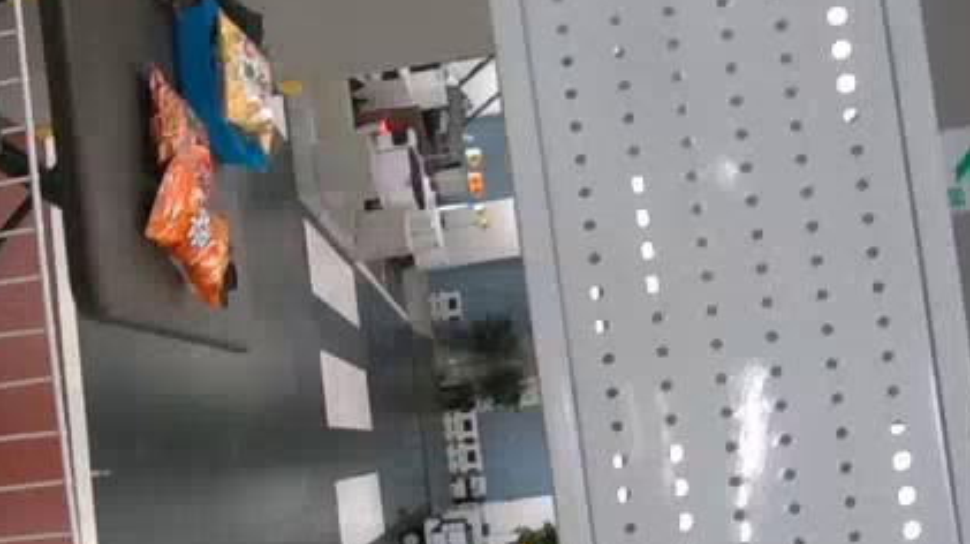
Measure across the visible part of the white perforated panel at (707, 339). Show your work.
True span ≈ 18.7 cm
Opposite edges: (543, 361), (961, 306)
Span in pixels = √((961 - 543)² + (361 - 306)²) = 422 px
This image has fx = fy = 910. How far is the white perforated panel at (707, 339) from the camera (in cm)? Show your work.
Depth = focal length × true span / span in pixels = 910 × 18.7 / 422 = 40.3 cm
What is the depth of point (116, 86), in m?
1.324
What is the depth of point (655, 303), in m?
0.421
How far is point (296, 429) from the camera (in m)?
5.354
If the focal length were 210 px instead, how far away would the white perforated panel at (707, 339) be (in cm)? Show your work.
Depth = focal length × true span / span in pixels = 210 × 18.7 / 422 = 9.3 cm
